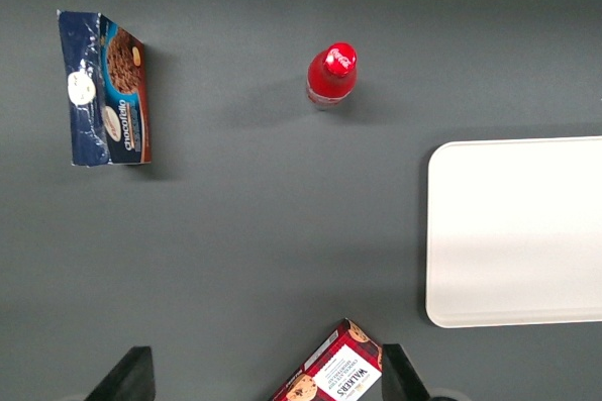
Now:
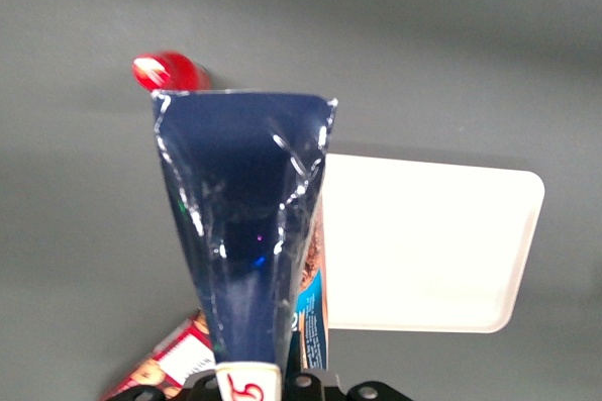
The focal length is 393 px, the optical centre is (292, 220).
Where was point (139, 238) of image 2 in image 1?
[376, 252]
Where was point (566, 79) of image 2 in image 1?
out of view
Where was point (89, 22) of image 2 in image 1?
hidden
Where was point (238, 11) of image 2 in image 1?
[442, 51]
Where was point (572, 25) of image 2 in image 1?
out of view
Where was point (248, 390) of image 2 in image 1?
moved
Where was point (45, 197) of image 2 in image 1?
[299, 230]
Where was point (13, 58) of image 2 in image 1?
[274, 123]
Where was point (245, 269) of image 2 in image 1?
moved
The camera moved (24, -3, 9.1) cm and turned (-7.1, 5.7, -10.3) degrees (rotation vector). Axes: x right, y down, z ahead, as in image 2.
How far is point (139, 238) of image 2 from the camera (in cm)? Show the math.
Same point in image 1: (376, 252)
Lens distortion: small
With the camera's turn undone = (376, 252) rotated by (7.1, -5.7, 10.3) degrees = (333, 214)
Parallax in x = 333 − 139 = 194 px
Pixels from centre = 333 − 292 = 41 px
Depth = (focal length × move right − pixels from centre × move ahead) / parallax = (393 × 24 − 41 × 9.1) / 194 = (9432 − 373.1) / 194 = 9058.9 / 194 = 46.7 cm
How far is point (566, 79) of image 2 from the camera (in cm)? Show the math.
Same point in image 1: out of view, so can't triangulate
Estimated depth ≈ 45.2 cm
